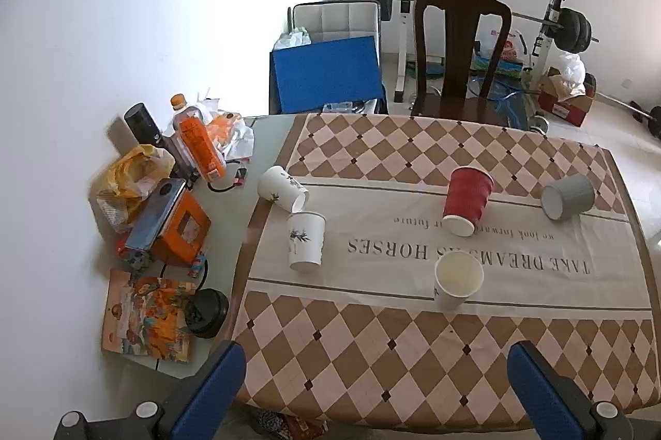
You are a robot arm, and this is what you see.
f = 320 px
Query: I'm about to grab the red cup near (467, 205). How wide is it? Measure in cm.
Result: 7.4cm.
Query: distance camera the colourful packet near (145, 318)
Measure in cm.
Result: 45.2cm.
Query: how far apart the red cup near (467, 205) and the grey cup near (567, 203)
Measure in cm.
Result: 21.4cm.
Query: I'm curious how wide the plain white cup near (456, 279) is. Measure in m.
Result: 0.072m.
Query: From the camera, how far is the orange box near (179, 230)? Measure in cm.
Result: 50.5cm.
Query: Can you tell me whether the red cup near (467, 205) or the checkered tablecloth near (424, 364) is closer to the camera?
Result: The checkered tablecloth.
